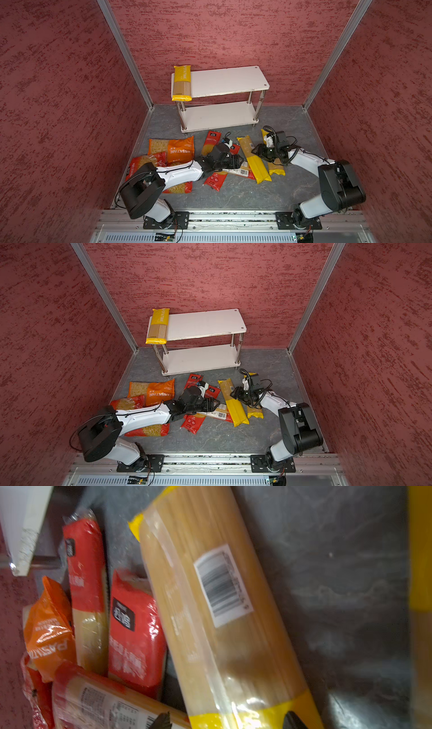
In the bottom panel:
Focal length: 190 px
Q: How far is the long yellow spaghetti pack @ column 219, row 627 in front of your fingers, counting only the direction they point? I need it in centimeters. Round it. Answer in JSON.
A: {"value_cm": 4}
